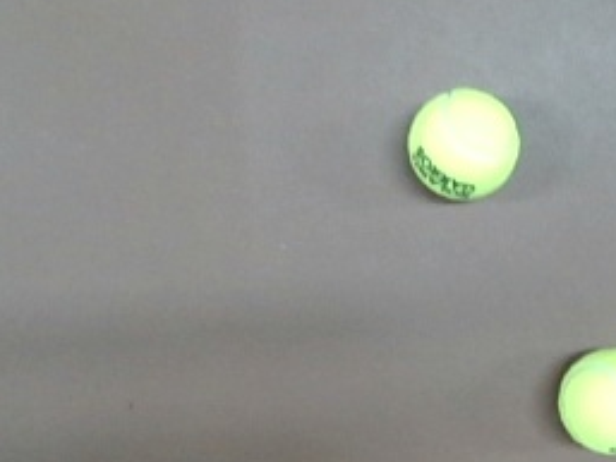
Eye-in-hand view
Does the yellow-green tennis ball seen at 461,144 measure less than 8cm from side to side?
Yep.
